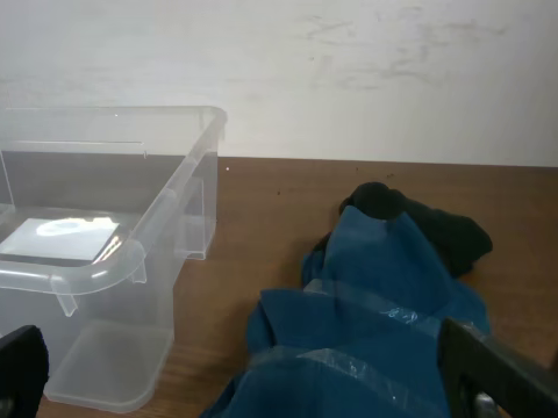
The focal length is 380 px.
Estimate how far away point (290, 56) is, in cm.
53.8
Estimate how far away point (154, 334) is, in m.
0.260
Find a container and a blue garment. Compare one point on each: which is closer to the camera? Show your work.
Container: pixel (36, 209), depth ≈ 49.9 cm
Blue garment: pixel (341, 334), depth ≈ 22.3 cm
Comparison: 22.3 < 49.9
Closer to the camera: blue garment
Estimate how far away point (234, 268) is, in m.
0.381
